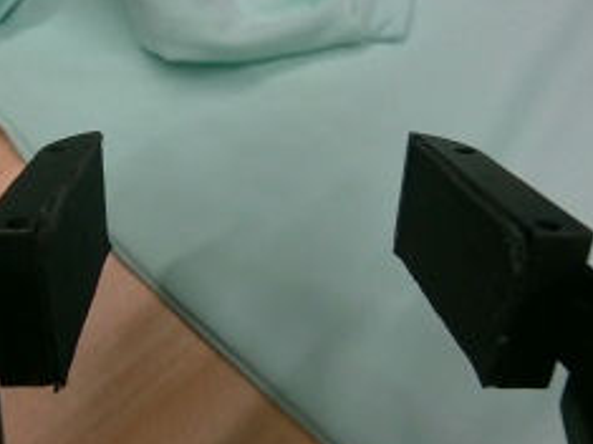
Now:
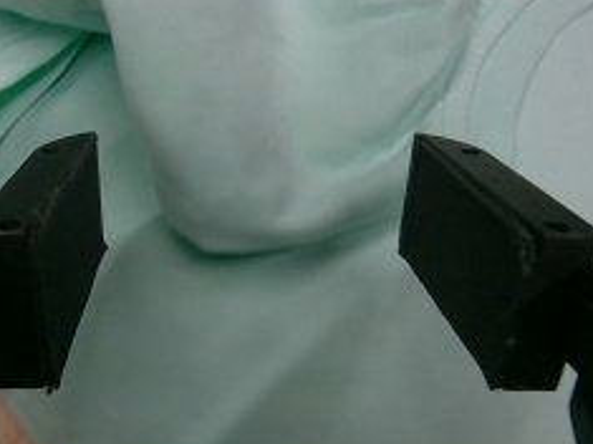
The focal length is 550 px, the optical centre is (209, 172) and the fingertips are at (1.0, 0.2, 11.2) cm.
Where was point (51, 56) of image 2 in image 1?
out of view
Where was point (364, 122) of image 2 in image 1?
out of view
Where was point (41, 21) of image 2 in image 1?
out of view
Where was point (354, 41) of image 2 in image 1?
out of view
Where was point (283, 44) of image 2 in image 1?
out of view
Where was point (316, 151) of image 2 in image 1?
[256, 4]
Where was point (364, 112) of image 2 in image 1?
out of view
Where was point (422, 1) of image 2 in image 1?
out of view
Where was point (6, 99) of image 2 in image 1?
out of view
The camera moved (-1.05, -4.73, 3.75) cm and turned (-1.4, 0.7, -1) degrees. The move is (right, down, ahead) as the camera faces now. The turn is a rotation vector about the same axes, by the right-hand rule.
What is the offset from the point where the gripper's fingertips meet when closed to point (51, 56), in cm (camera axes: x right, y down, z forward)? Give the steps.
Same point in image 1: out of view, so can't triangulate
Depth by eye ≈ 12.9 cm
Right of the camera = (x - centre x) × depth / focal length = (51 - 209) × 12.9 / 550 = -3.7 cm
Down from the camera = (y - centre y) × depth / focal length = (56 - 172) × 12.9 / 550 = -2.7 cm
Offset = (right, down, depth) - fingertips = (-3.7, -2.7, 12.9) - (1.0, 0.2, 11.2) = (-4.7, -2.9, 1.7) cm
Would the fingertips close on that exact spot? no
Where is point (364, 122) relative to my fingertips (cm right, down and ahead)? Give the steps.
Same point in image 1: out of view, so can't triangulate
Depth by eye ≈ 11.6 cm
Right of the camera = (x - centre x) × depth / focal length = (364 - 209) × 11.6 / 550 = 3.3 cm
Down from the camera = (y - centre y) × depth / focal length = (122 - 172) × 11.6 / 550 = -1.1 cm
Offset = (right, down, depth) - fingertips = (3.3, -1.1, 11.6) - (1.0, 0.2, 11.2) = (2.3, -1.3, 0.4) cm
Would the fingertips close on that exact spot? maybe
